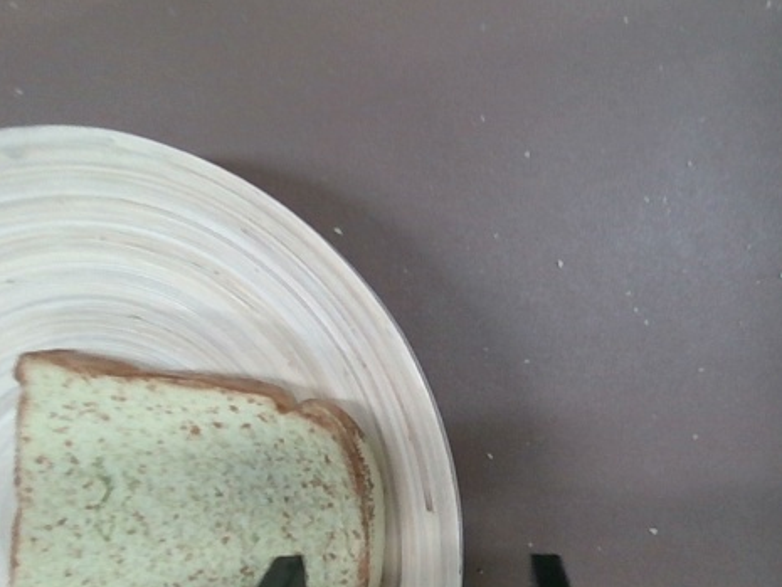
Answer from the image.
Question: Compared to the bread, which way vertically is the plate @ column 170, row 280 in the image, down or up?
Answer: Up.

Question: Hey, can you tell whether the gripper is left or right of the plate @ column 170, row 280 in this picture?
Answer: Right.

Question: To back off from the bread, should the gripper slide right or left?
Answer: Right.

